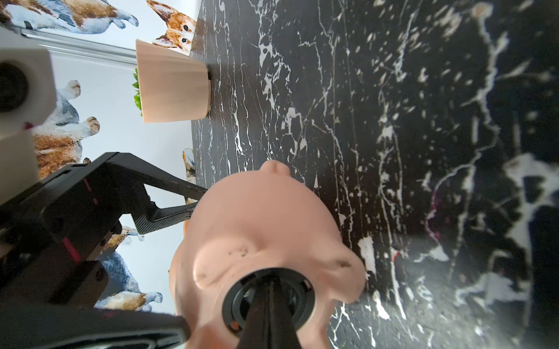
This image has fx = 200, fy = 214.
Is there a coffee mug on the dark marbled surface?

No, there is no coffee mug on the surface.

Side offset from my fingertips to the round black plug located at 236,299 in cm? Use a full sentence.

The left/right displacement of the round black plug located at 236,299 relative to the tool tip is 1.5 cm to the left.

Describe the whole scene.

A black gripper is over a smooth pink object with rounded bumps and a round black part, on a black surface with white marbling. A peach pot with a bit of greenery stands near the edge of the surface. Behind it is a pale wall with pictures of orange, white and grey animals.

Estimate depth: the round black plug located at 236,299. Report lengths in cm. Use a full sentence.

The camera sees the round black plug located at 236,299 at a depth of 8.1 cm.

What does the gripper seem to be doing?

It seems to be reaching for the round black part set in the pink rounded object.

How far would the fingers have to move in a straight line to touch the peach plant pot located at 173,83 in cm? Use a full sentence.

Right now, the peach plant pot located at 173,83 is 36.6 cm from the gripper tips.

